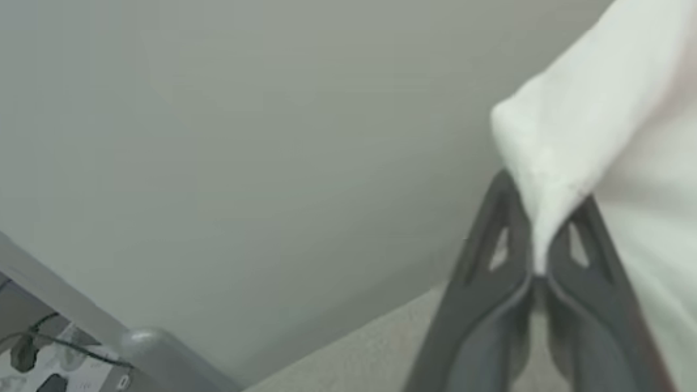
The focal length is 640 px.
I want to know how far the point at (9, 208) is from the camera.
Roughly 54.9 centimetres.

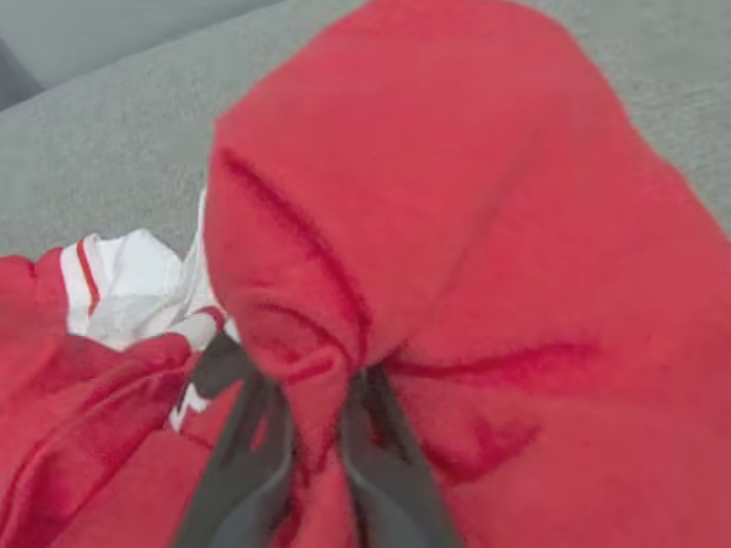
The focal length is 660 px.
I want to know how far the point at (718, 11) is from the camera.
Roughly 28.0 centimetres.

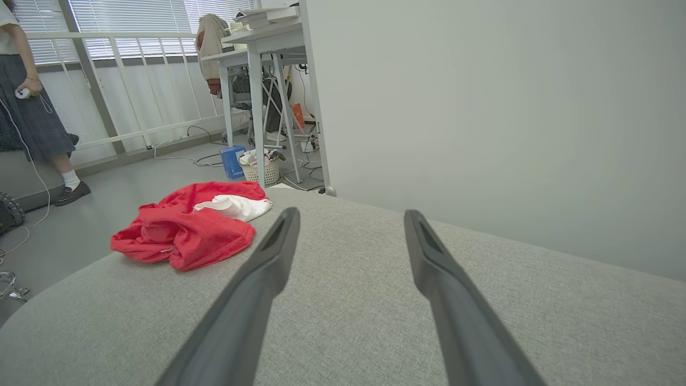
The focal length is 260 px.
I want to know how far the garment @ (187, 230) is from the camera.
Roughly 34.1 centimetres.

